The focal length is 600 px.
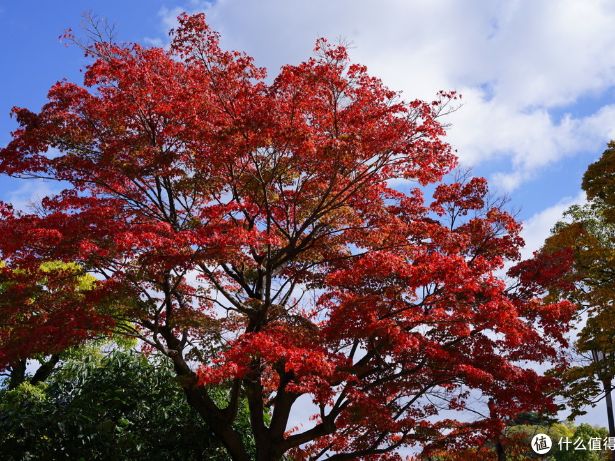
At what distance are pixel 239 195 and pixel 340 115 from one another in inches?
101

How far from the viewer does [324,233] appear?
11798 millimetres

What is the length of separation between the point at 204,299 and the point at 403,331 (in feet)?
13.8

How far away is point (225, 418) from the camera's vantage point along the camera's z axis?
11.9 meters

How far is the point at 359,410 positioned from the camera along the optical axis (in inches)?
426

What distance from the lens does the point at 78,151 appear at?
11.4 m

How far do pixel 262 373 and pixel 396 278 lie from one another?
10.5 feet

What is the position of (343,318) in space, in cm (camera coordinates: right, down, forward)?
(65, 160, 1096)

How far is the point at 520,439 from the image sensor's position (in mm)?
14390

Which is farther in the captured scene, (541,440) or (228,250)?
(541,440)

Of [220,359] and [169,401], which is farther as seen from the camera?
[169,401]

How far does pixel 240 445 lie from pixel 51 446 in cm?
367

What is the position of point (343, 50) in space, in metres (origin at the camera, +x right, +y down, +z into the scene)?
(0.64, -3.17, 10.56)

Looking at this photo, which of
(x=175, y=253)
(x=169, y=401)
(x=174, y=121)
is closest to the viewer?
(x=175, y=253)

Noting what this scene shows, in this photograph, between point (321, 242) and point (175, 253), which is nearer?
point (175, 253)

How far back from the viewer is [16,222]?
34.1 ft

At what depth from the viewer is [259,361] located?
37.0ft

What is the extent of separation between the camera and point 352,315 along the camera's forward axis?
1082cm

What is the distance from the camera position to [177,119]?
11147 millimetres

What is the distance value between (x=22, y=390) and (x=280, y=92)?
1228 cm

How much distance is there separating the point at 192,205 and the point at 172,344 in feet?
9.02

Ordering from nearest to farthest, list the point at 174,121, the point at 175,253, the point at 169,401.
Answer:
1. the point at 175,253
2. the point at 174,121
3. the point at 169,401

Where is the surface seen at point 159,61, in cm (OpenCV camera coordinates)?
(-284, -324, 1146)
